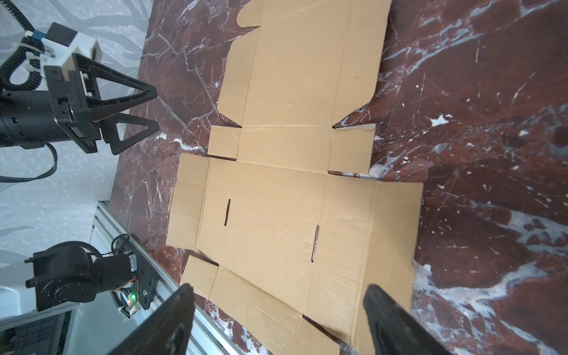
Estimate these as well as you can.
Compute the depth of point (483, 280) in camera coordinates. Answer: 15.2 centimetres
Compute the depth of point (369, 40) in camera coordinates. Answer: 21.8 centimetres
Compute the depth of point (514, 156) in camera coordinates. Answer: 15.1 centimetres
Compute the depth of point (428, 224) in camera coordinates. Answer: 17.4 centimetres
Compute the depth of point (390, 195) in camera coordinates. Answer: 19.1 centimetres
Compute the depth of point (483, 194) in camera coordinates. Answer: 15.7 centimetres
